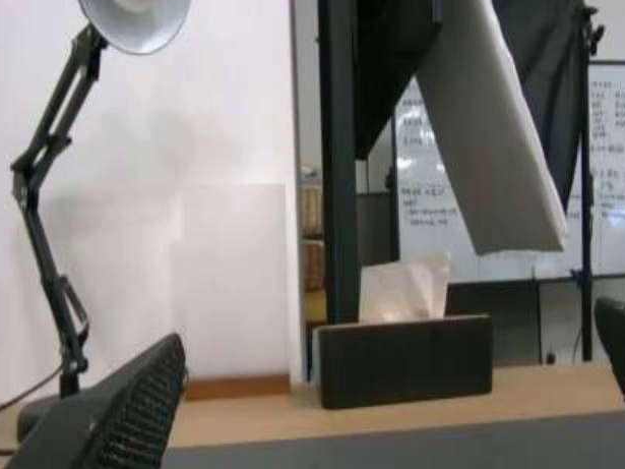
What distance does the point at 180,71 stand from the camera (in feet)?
2.703

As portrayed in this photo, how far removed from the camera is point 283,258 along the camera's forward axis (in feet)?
2.468

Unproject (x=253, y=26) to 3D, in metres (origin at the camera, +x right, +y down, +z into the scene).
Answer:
(-0.093, -0.248, 0.829)

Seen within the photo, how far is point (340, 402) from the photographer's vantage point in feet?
1.837

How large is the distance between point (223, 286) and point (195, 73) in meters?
0.263

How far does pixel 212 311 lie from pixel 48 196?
0.296m

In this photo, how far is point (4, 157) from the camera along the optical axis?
2.675 feet

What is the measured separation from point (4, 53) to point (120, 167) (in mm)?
207

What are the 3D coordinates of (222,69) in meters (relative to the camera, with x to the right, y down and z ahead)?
(-0.143, -0.197, 0.829)

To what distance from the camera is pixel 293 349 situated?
74.7 cm

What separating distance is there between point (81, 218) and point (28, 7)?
0.805 feet

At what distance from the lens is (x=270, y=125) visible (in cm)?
82.5

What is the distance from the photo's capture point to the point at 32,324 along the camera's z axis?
83.1 centimetres

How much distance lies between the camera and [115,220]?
2.649ft

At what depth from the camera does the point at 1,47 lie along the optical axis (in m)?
0.794

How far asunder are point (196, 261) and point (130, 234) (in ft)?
0.384

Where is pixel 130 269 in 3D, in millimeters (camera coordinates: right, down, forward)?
(-288, 43, 811)

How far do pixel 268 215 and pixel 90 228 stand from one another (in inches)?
11.33
